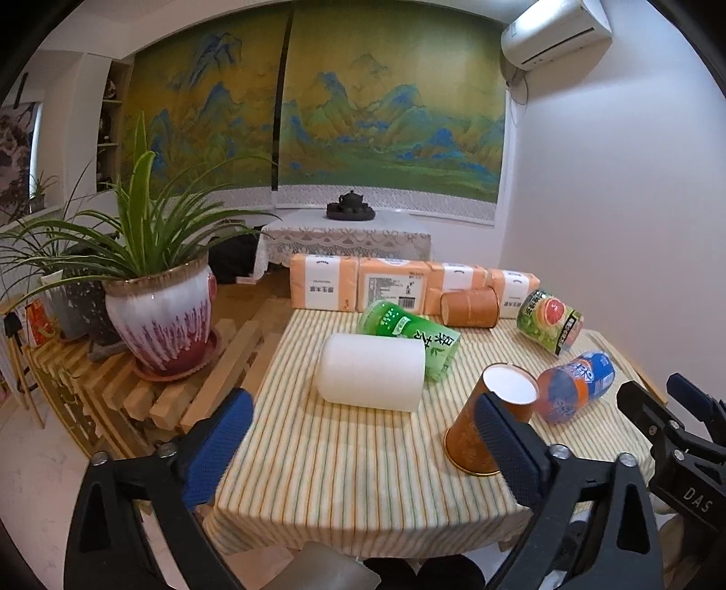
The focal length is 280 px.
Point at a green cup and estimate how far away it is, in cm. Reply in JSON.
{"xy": [384, 318], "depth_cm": 33.0}
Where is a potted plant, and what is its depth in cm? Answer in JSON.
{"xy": [157, 279], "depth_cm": 23.2}
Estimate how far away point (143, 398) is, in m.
0.264
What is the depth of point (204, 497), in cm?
6.0
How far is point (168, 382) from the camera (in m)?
0.296
